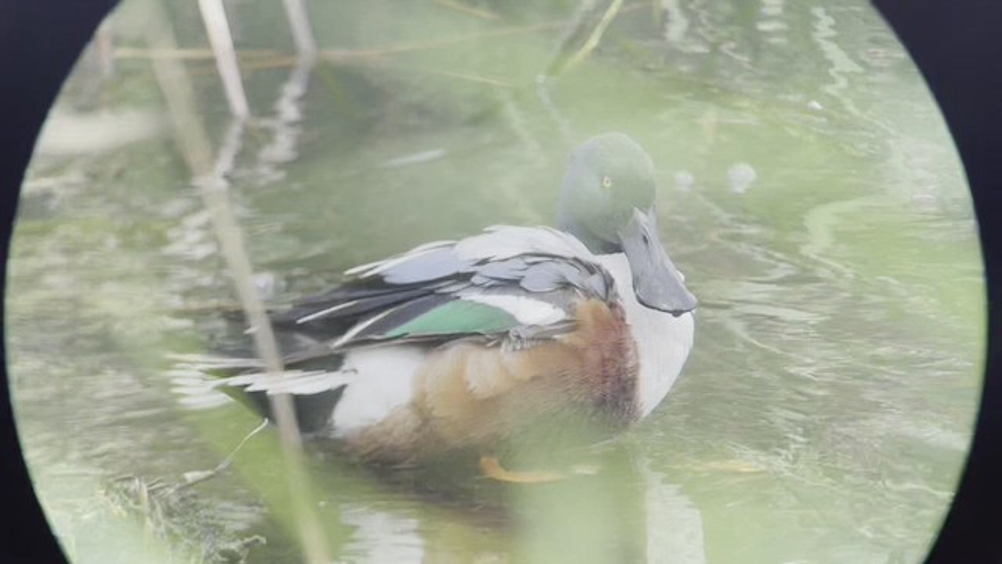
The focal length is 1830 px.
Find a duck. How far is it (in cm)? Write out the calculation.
Pixel: (486, 331)
Edges: (185, 392), (674, 265)
Span in pixels = sqrt((674 - 185)^2 + (392 - 265)^2) = 505 px
Actual span ≈ 32.0 cm
Distance from the camera = focal length * actual span / span in pixels = 1830 * 32.0 / 505 = 116.0 cm
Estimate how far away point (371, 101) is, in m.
1.171
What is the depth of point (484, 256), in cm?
116.4
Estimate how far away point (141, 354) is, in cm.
117.2
